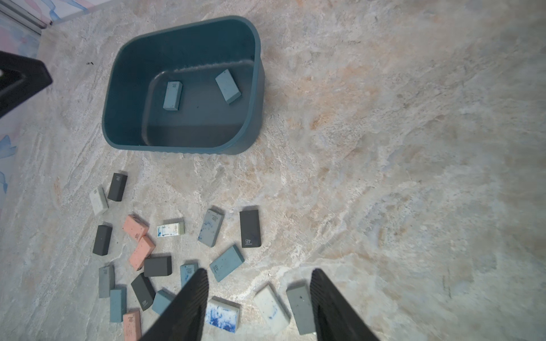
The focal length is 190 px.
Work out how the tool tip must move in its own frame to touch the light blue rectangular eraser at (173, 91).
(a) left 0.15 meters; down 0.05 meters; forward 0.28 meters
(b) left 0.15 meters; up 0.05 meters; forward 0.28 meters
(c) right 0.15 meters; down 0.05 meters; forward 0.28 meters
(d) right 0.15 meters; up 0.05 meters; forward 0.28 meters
b
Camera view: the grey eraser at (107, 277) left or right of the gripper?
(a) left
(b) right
a
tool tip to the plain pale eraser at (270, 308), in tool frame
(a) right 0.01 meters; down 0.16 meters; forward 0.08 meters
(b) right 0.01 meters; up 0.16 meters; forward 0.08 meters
a
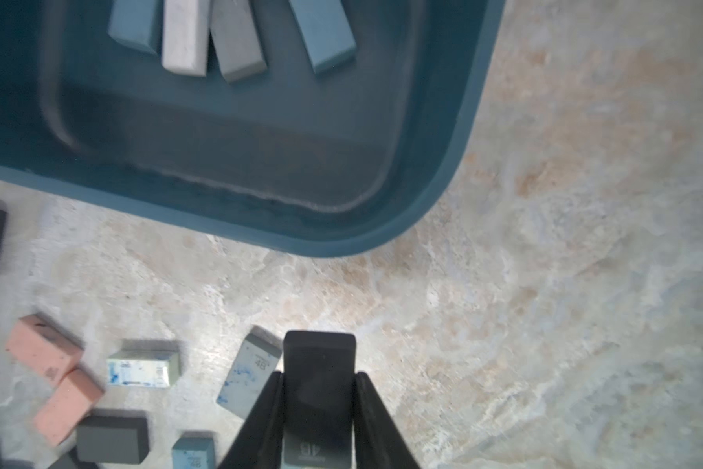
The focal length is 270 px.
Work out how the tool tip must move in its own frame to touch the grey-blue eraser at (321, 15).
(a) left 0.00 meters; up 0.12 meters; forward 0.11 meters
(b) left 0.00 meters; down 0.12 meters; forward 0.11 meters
a
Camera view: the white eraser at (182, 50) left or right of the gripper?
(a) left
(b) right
a
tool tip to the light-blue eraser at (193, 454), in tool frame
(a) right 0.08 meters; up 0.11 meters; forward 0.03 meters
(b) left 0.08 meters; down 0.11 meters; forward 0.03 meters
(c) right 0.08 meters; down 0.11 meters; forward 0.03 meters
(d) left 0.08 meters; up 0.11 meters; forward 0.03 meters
b
